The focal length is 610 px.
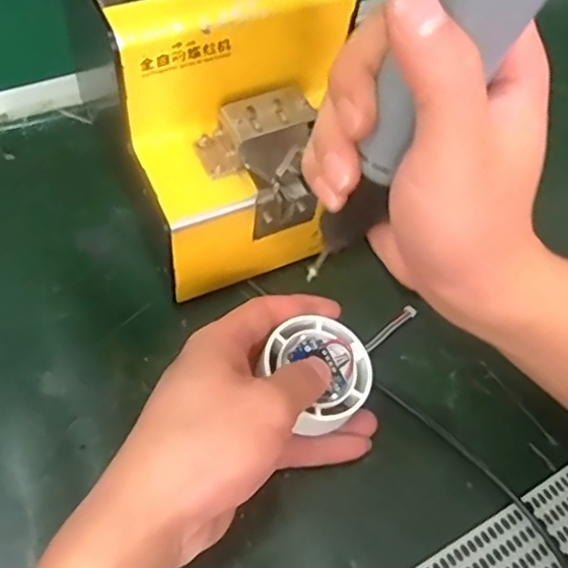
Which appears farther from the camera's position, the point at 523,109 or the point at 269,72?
the point at 269,72

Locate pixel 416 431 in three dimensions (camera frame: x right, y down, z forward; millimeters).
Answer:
(68, 76, 321)

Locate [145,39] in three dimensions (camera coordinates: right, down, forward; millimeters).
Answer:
(-61, -108, 260)

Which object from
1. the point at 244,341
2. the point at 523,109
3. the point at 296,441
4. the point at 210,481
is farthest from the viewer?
the point at 296,441

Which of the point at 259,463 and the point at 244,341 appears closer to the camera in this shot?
the point at 259,463

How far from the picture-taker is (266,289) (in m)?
0.364

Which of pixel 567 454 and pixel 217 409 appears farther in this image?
pixel 567 454

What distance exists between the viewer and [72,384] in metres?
0.315

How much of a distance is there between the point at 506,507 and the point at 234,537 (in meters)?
0.129

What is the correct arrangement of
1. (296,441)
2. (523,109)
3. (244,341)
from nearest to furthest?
(523,109)
(244,341)
(296,441)

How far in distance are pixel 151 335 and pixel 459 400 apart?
0.171 metres

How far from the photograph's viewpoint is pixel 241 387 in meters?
0.242

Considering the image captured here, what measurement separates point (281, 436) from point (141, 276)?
156 mm

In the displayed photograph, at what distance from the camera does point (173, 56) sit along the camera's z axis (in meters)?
0.272

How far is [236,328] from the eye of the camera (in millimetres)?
278

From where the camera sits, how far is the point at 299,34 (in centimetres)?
28.8

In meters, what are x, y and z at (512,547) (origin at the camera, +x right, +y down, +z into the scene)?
(0.105, 0.121, 0.292)

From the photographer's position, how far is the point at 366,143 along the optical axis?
0.214 metres

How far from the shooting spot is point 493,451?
32.5cm

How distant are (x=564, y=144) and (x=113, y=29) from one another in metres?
0.368

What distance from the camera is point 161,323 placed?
13.49 inches

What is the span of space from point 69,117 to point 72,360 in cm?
18.9

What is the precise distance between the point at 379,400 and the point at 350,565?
8.2 centimetres
